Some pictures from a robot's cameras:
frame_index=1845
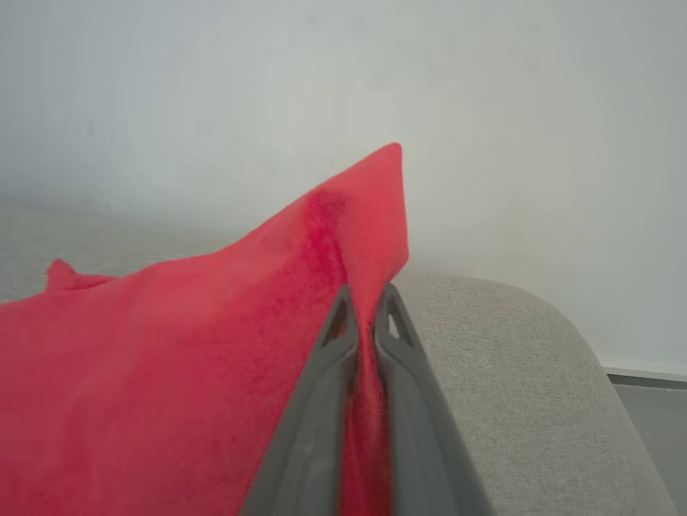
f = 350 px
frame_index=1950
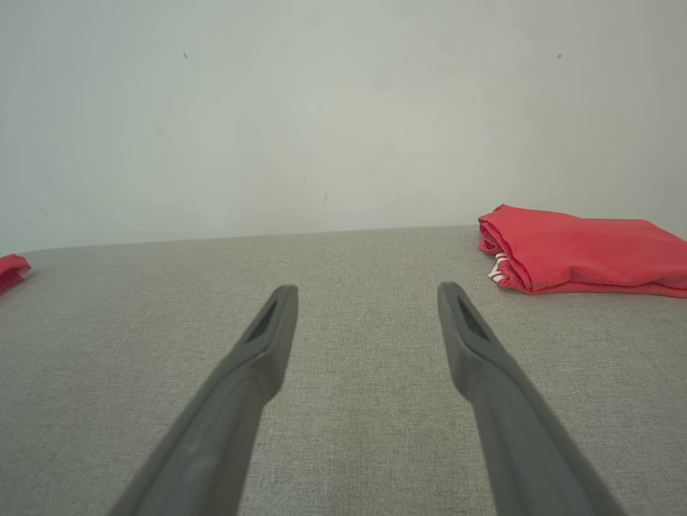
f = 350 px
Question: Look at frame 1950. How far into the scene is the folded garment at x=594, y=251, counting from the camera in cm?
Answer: 31.5cm

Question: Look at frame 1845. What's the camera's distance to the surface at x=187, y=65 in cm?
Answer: 32.6cm

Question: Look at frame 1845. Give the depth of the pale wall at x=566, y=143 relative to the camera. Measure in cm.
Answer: 33.6cm

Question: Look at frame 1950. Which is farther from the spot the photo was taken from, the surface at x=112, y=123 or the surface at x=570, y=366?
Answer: the surface at x=112, y=123

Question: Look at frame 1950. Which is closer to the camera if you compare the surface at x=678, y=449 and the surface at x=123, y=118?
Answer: the surface at x=678, y=449

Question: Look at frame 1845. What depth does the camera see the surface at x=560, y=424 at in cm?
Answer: 20.8cm

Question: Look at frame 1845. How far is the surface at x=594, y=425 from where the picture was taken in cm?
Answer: 21.2cm

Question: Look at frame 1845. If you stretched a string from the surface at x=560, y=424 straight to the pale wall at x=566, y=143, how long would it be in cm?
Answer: 27.3cm

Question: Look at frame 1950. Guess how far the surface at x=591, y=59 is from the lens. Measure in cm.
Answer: 49.5cm

